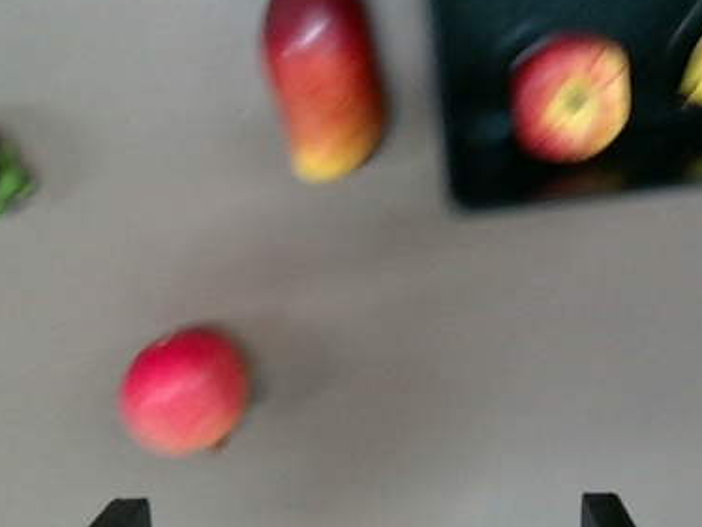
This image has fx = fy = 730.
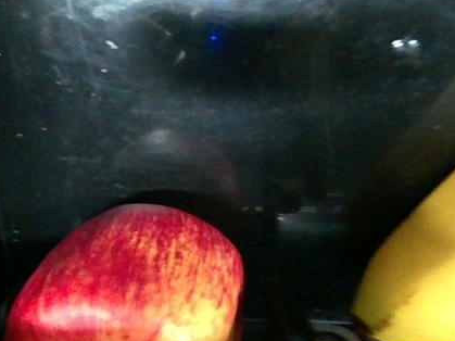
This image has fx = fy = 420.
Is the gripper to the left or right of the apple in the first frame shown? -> Left.
